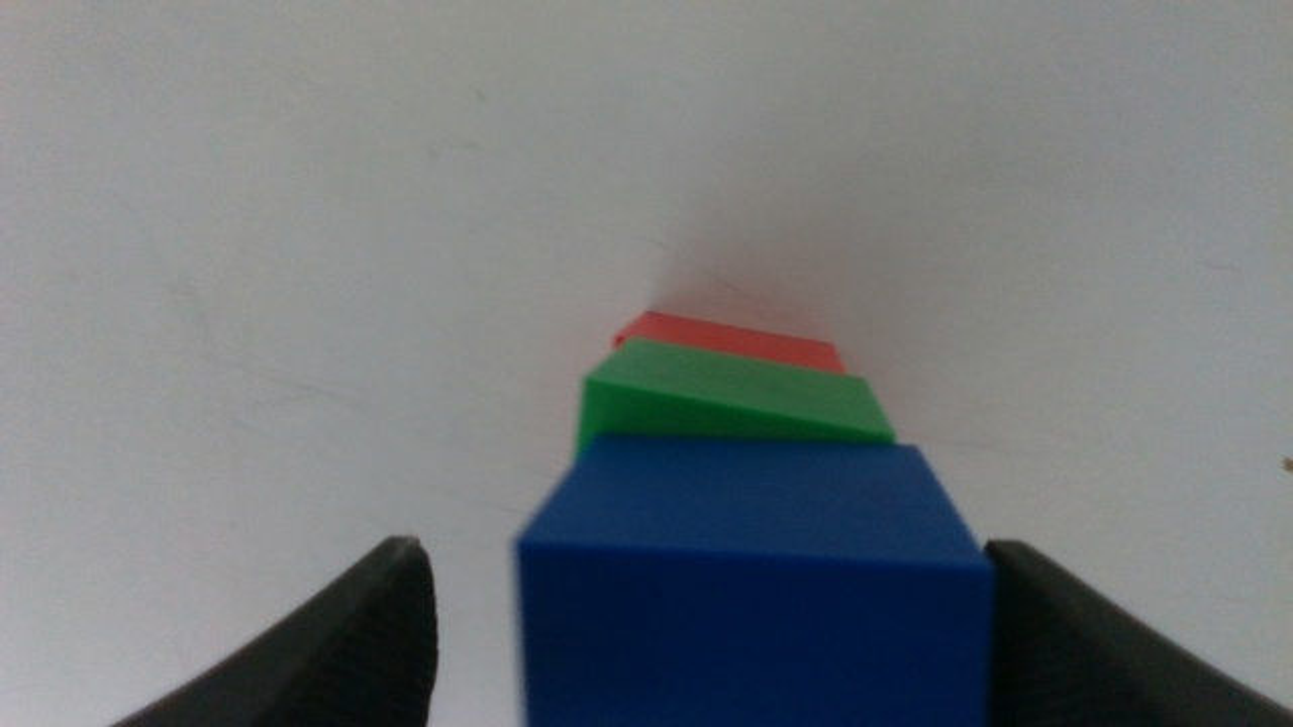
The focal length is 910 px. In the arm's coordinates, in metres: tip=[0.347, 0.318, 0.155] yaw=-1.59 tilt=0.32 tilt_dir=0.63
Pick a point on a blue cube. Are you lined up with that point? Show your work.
Blue cube: pixel (756, 574)
Where the gripper would land: (696, 605)
Gap right in the picture ≈ 0.008 m
Gap up in the picture ≈ 0.007 m
Picture right, in the arm's axes = (cos(yaw), sin(yaw)) = (cos(-1.59), sin(-1.59)) = (-0.019, -1.000)
Picture up, in the arm's axes = (-sin(yaw), cos(yaw)) = (1.000, -0.019)
Move = gap right × picture right + gap up × picture up = 0.008 × (-0.019, -1.000) + 0.007 × (1.000, -0.019) = (0.007, -0.008) m
Target = tip + move = (0.347, 0.318) + (0.007, -0.008) = (0.354, 0.310) m
Length of the move = √(0.007² + (-0.008)²) = 0.011 m
Lined up (within 0.02 m)? 0.011 < 0.02, so yes
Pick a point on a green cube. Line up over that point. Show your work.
Green cube: pixel (667, 390)
Where the gripper would land: (696, 605)
Gap right in the picture ≈ -0.012 m
Gap up in the picture ≈ 0.022 m
Picture right, in the arm's axes = (cos(yaw), sin(yaw)) = (cos(-1.59), sin(-1.59)) = (-0.019, -1.000)
Picture up, in the arm's axes = (-sin(yaw), cos(yaw)) = (1.000, -0.019)
Move = gap right × picture right + gap up × picture up = -0.012 × (-0.019, -1.000) + 0.022 × (1.000, -0.019) = (0.022, 0.012) m
Target = tip + move = (0.347, 0.318) + (0.022, 0.012) = (0.369, 0.330) m
Length of the move = √(0.022² + 0.012²) = 0.025 m
Lined up to begin with (within 0.02 m)? 0.025 ≥ 0.02, so no
